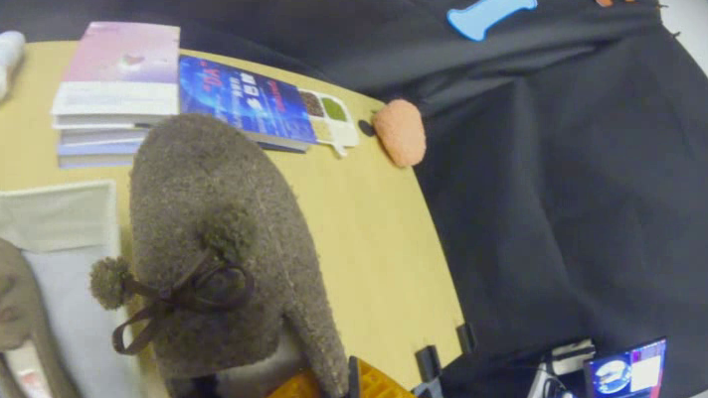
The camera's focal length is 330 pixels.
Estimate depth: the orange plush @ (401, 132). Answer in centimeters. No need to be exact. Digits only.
79
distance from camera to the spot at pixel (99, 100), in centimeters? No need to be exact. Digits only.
28
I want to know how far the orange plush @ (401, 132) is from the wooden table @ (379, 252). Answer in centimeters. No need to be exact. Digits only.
36
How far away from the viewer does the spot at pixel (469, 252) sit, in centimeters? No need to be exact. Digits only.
125
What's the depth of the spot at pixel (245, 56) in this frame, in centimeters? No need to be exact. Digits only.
75
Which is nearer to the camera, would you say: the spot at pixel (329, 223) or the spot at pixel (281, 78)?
spot at pixel (329, 223)
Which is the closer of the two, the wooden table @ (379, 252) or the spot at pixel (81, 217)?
spot at pixel (81, 217)
